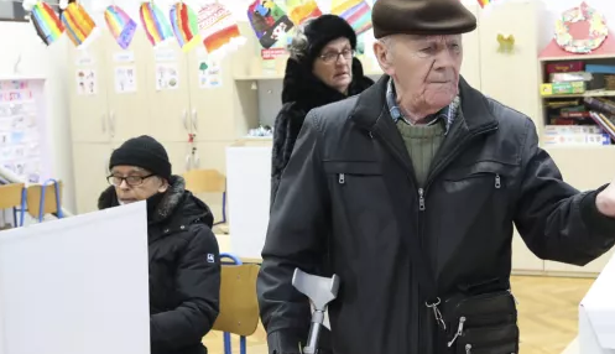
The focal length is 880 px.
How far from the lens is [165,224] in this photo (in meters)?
2.89

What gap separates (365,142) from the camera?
5.89ft

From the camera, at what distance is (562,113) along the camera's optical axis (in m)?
6.47

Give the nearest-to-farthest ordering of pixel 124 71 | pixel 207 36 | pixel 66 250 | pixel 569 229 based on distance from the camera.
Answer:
1. pixel 569 229
2. pixel 66 250
3. pixel 207 36
4. pixel 124 71

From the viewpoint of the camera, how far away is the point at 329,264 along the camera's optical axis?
6.33 ft

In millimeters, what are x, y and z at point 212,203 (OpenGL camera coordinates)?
(-823, -233, -7868)

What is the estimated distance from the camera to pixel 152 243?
2877 millimetres

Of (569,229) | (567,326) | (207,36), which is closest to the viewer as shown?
(569,229)

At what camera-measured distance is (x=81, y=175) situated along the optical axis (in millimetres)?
8363

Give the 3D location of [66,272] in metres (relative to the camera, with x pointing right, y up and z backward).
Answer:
(-0.55, -0.22, -2.10)

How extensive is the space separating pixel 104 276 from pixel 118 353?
0.22m

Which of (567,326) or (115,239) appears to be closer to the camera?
(115,239)

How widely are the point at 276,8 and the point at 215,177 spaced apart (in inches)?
55.5

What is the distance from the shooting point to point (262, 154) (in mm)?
4187

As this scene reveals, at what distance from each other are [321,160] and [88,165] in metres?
6.77

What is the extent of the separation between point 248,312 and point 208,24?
3.73 meters

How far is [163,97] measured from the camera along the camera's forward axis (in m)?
7.81

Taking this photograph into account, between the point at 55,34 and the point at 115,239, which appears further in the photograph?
the point at 55,34

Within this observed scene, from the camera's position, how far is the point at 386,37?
176cm

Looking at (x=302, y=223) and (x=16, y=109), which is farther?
(x=16, y=109)

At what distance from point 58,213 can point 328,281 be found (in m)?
5.36

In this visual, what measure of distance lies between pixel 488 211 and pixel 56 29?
627 cm

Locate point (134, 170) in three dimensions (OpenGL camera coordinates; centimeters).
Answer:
(-54, 2, -288)
